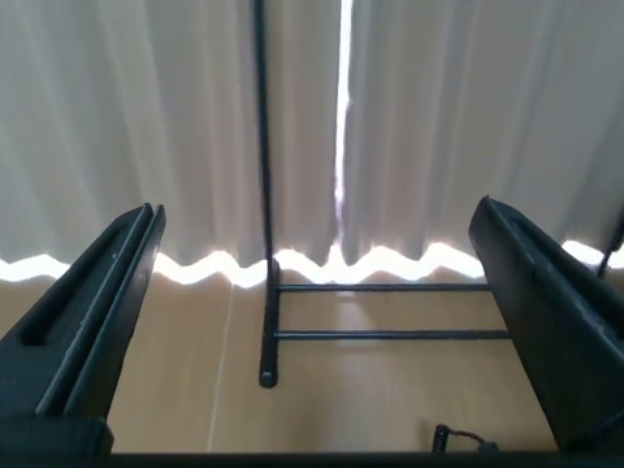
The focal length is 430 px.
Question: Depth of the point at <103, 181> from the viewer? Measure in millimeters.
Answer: About 1033 millimeters from the camera.

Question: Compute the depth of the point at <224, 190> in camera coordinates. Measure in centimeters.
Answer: That's 108.0 centimeters.

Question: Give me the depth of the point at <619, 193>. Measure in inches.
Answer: It's about 43.0 inches away.

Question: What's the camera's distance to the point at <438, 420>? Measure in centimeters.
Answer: Its depth is about 84.1 centimeters.

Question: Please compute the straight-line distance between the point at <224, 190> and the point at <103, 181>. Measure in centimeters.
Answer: I'd say 30.4 centimeters.

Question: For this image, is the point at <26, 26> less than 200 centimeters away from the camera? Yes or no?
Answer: yes

